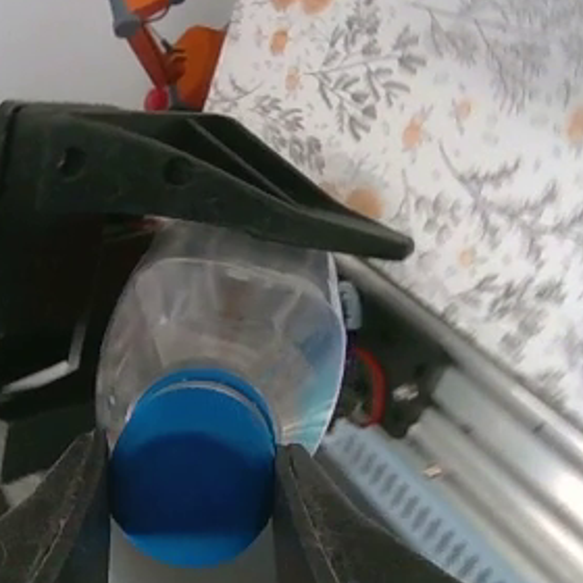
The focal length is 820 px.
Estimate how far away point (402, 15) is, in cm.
53.3
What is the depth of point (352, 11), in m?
0.57
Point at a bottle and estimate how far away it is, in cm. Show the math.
Pixel: (223, 352)
Edge pixels: (98, 373), (325, 426)
Apparent span = sqrt((325 - 98)^2 + (426 - 373)^2) = 233 px
True span: about 5.6 cm
Depth = focal length * true span / apparent span = 820 * 5.6 / 233 = 19.7 cm
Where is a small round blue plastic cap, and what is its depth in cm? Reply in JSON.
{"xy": [190, 517], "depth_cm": 10.3}
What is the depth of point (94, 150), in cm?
19.7
